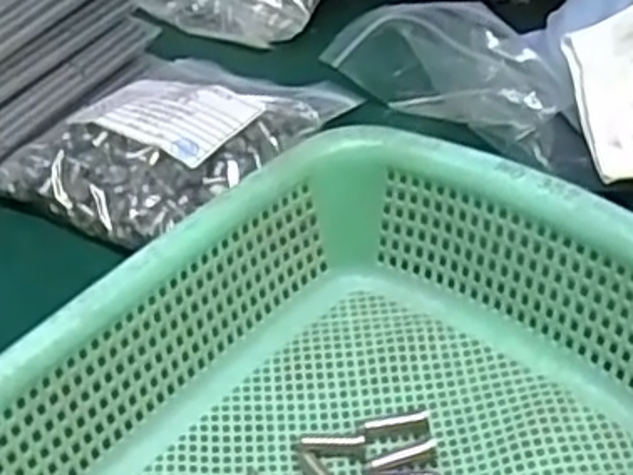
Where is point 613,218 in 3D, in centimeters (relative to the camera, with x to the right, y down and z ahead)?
(11.8, -0.8, 39.1)

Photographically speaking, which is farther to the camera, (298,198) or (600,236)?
(298,198)

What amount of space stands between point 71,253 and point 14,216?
4.0 centimetres

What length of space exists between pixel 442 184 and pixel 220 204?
0.099 metres

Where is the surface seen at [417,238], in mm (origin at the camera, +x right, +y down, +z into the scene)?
(47, 0, 449)

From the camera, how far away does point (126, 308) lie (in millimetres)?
380

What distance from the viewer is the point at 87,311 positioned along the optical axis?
0.369 m

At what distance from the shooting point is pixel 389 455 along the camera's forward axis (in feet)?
1.326

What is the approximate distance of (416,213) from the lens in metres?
0.443

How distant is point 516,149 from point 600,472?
0.210 metres

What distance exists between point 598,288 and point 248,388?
154mm

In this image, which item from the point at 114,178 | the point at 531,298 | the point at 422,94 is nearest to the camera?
the point at 531,298

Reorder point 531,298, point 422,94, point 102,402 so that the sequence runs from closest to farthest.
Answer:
point 102,402, point 531,298, point 422,94

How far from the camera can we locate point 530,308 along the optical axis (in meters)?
0.428

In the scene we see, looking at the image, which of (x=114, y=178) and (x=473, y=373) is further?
(x=114, y=178)

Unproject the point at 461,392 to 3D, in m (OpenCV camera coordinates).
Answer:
(0.063, 0.067, 0.424)

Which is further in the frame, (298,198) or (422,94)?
(422,94)

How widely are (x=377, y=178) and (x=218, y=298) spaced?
0.092 meters

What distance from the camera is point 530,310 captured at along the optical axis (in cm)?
42.8

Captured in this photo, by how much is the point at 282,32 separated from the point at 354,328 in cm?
28.3

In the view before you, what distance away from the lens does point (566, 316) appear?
0.417 metres

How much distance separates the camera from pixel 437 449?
0.406m

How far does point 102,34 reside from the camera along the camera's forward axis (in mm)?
593
